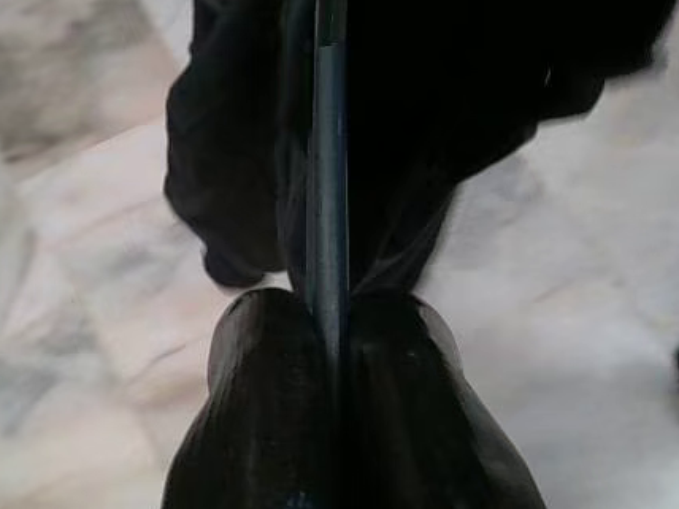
Can you tell if pixel 456,398 is closer to the camera than pixel 129,168? True or false?
Answer: True
In the actual world, pixel 444,344 is how far from pixel 429,432? Reply in plain English.
Answer: The estimated distance from pixel 429,432 to pixel 444,344 is 0.7 inches.
camera to pixel 110,252 distance pls
Reply in plain English.
Answer: Relative to the camera, pixel 110,252 sits at a depth of 32.5 inches.
Between pixel 444,344 and pixel 616,235, which is further from where the shot was taken? Reply in plain English.
Answer: Checking pixel 616,235 against pixel 444,344, the farther from the camera turns out to be pixel 616,235.
Tell me which of pixel 161,49 and pixel 429,432 is more distant from the lens. Reply in plain English.
Answer: For pixel 161,49 versus pixel 429,432, the deeper object is pixel 161,49.
Tell me how far it is between pixel 161,49 and pixel 616,235. Reply in plain English.
Answer: In the real scene, pixel 161,49 and pixel 616,235 are separated by 25.0 inches, point to point.
